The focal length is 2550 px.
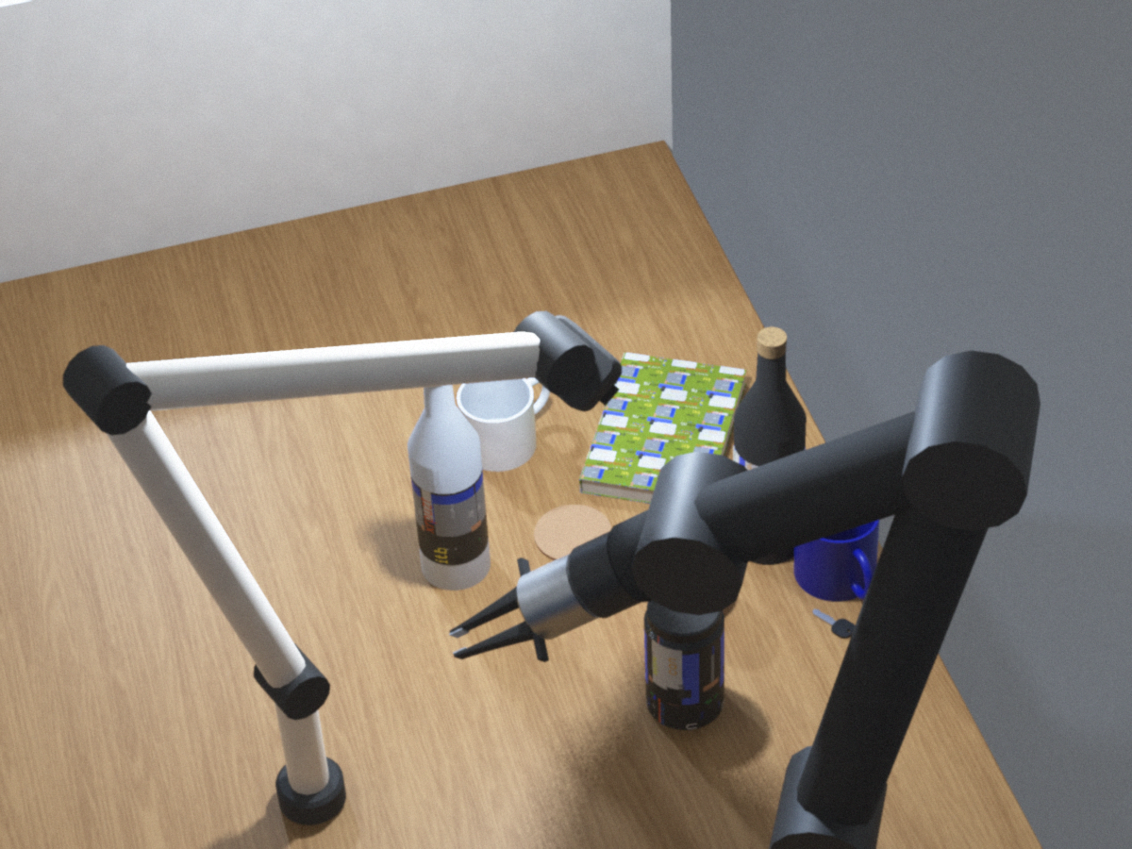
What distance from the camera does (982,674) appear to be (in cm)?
350.2

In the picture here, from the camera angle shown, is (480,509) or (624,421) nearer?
(480,509)

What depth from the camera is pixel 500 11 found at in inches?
122.73

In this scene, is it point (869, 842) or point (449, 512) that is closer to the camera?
point (869, 842)

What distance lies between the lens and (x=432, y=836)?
99.81 inches

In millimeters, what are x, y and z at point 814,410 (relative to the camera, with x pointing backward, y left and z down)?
(-3890, -379, -21)

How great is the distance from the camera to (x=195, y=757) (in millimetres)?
2619

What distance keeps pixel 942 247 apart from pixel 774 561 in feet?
4.908

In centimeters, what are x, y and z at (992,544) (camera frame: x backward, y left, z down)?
(-367.6, -61.5, 17.3)

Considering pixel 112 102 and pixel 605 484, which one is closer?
pixel 605 484

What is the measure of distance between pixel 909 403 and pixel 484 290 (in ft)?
3.274

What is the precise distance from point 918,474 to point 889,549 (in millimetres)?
136

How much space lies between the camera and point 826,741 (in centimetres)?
226.2

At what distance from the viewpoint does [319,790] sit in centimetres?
253.7

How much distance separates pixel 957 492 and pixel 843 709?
322mm

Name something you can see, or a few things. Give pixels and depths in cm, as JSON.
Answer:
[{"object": "mug", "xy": [503, 420], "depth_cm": 284.8}, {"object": "coaster", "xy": [568, 529], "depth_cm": 282.4}]

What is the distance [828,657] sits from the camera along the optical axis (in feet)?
8.799

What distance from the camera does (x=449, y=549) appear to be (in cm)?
272.6
